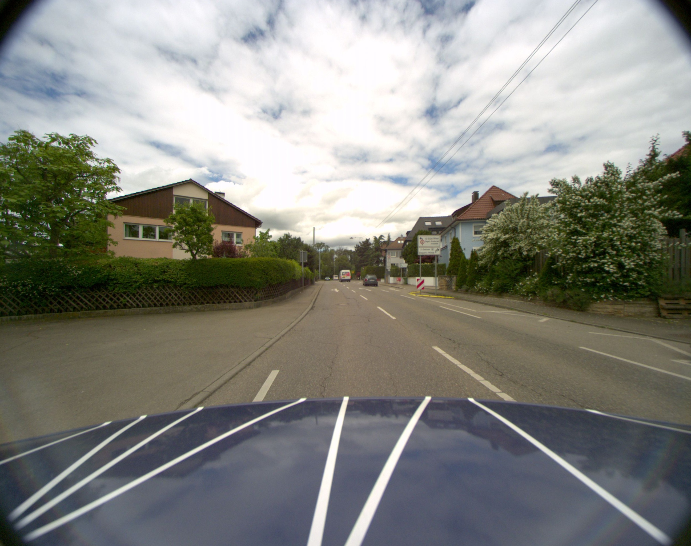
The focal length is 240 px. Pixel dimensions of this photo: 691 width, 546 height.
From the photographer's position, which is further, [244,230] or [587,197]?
[244,230]

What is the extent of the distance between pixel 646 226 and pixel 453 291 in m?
11.4

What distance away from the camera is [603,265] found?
26.0 ft

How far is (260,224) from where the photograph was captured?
2271cm

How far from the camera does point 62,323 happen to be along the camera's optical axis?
874 centimetres

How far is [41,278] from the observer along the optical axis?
8469mm

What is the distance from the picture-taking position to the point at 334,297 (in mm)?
17500

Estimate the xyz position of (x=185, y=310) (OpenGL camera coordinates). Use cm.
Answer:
(-654, -141, -987)

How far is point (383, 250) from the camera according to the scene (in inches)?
2540

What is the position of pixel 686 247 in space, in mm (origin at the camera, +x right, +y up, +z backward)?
(11883, 980, -8498)

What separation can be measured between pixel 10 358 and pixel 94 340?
1435 mm

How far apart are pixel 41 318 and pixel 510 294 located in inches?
799

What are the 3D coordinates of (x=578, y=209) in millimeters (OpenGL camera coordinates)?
(8468, 2399, -8856)

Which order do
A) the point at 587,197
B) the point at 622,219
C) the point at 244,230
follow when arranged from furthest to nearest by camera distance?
the point at 244,230 > the point at 587,197 > the point at 622,219

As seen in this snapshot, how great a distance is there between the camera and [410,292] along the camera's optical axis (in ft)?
70.5

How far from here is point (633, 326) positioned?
746cm

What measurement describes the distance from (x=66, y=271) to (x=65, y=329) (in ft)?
7.27

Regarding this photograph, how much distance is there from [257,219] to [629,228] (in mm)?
22548

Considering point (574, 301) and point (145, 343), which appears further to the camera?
point (574, 301)

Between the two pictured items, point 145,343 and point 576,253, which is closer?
point 145,343

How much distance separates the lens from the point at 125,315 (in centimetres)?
931

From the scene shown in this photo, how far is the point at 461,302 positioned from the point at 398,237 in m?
51.4

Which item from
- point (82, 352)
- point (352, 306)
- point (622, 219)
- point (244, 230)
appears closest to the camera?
point (82, 352)
